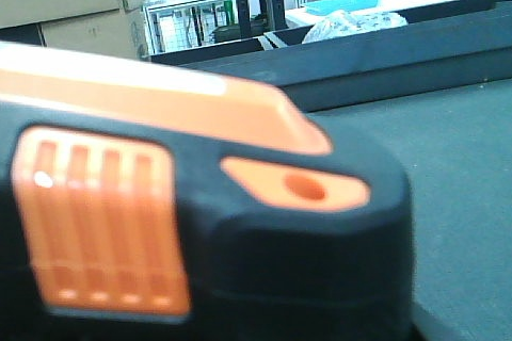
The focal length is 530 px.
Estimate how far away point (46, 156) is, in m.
0.064
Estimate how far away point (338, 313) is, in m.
0.067
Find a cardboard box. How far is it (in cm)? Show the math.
Pixel: (112, 33)
Edges: (43, 34), (145, 34)
Span in the image = 145 - 43 = 102 px
Actual span ≈ 14.5 cm
Distance from the camera = focal length × actual span / span in the image = 530 × 14.5 / 102 = 75.3 cm
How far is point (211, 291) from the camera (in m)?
0.072
